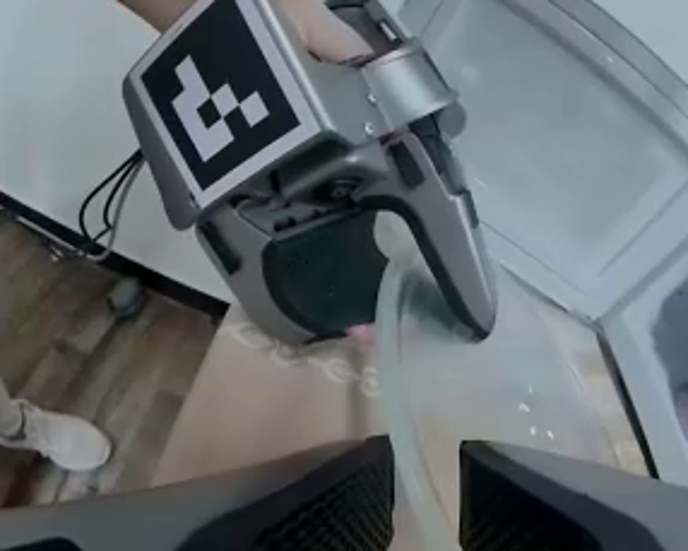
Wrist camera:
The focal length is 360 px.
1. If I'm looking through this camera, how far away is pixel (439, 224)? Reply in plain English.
Measured from the camera, pixel (439, 224) is 15.4 centimetres away.
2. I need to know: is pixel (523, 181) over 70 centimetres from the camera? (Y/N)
N
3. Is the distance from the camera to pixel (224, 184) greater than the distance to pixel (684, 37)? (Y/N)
N
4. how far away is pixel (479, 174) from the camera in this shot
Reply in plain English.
Measured from the camera, pixel (479, 174) is 31.1 centimetres away.
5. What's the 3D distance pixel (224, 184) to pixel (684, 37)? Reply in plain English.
The distance from pixel (224, 184) to pixel (684, 37) is 80.4 centimetres.
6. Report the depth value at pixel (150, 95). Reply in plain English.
The camera sees pixel (150, 95) at a depth of 10.0 centimetres.
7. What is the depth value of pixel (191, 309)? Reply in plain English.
The camera's distance to pixel (191, 309) comes out to 100.6 centimetres.
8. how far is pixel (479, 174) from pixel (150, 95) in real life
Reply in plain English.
Going straight from pixel (150, 95) to pixel (479, 174) covers 28.2 centimetres.
